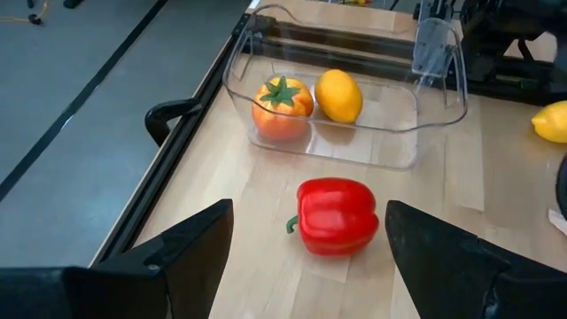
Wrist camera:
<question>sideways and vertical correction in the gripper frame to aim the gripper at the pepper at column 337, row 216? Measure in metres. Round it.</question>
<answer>0.04 metres right and 0.08 metres down</answer>
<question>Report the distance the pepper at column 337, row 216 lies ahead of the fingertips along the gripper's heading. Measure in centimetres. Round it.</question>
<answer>about 13 centimetres</answer>
